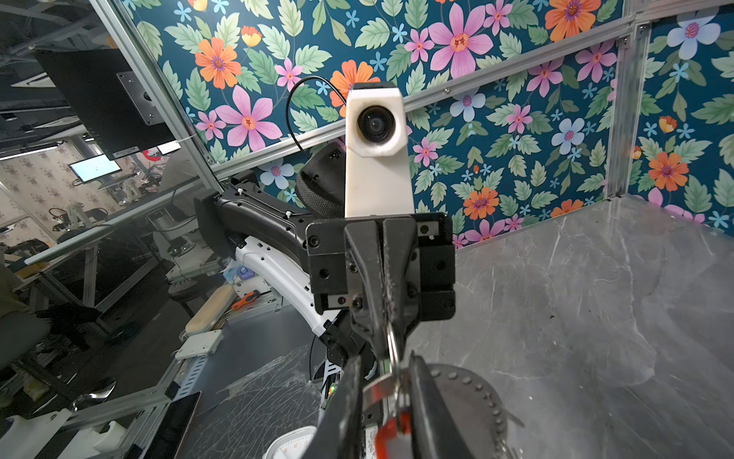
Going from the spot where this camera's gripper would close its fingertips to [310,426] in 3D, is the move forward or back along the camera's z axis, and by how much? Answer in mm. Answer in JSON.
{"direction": "back", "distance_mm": 31}

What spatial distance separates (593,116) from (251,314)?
106.1 centimetres

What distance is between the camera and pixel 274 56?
1.786 feet

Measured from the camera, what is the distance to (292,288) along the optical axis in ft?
1.362

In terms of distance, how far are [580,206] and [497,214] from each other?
25.6 cm

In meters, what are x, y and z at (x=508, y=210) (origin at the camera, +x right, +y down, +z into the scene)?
(0.363, -0.030, 0.763)

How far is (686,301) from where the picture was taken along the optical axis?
1.410 feet

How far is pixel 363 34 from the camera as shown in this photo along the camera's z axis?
21.59 inches

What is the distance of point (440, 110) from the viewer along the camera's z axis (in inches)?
24.88

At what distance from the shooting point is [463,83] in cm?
58.6

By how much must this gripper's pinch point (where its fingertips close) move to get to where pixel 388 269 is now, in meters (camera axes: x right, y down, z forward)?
(0.003, -0.029, 0.027)

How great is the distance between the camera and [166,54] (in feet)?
1.707

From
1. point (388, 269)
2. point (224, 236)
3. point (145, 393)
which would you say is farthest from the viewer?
point (145, 393)

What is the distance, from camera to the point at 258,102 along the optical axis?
575mm

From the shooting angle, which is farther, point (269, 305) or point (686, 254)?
point (269, 305)

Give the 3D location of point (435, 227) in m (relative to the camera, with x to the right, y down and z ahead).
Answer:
(0.036, 0.004, 0.184)

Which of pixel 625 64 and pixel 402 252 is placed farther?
pixel 625 64

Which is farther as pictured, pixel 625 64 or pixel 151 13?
pixel 625 64

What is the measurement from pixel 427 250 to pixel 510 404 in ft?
1.175

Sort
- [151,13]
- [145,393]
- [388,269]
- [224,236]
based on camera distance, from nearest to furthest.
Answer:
[388,269], [224,236], [151,13], [145,393]

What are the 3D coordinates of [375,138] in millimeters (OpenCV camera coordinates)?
(-5, -45, 150)

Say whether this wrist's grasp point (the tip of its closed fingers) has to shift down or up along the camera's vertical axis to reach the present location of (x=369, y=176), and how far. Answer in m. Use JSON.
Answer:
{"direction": "up", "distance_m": 0.078}

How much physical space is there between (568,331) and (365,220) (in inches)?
18.64

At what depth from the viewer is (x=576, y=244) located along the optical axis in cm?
60.3

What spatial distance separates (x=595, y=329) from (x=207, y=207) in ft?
2.088

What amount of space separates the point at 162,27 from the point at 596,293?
966mm

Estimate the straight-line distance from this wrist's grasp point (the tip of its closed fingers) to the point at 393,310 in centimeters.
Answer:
1.9
